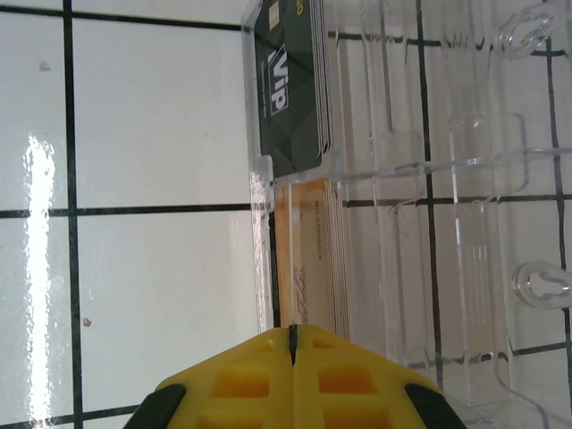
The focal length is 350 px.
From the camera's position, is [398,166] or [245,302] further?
[398,166]

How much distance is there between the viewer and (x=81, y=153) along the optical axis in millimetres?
174

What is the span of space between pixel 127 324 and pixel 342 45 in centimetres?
19.5

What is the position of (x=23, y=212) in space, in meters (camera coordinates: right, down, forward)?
(-0.126, -0.003, 0.167)

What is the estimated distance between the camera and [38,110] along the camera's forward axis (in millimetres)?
170

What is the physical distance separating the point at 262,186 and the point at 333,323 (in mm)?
84

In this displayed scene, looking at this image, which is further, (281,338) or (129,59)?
(129,59)

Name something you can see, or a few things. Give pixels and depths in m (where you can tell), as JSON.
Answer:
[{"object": "glossy dark card", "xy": [290, 89], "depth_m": 0.160}, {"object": "tan card", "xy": [308, 259], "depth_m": 0.153}, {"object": "clear box", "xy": [465, 224]}]

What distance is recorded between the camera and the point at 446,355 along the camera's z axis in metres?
0.215

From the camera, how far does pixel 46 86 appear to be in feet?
0.563

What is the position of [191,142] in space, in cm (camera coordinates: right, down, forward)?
(-5.0, -4.0, 18.6)

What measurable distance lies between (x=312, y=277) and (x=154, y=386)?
10.2cm

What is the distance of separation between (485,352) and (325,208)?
0.533 ft

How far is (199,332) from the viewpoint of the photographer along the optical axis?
0.184 m

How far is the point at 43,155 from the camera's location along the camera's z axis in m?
0.170

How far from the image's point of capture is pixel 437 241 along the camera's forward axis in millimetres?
216

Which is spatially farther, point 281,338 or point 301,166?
point 301,166

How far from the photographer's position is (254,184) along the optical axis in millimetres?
192
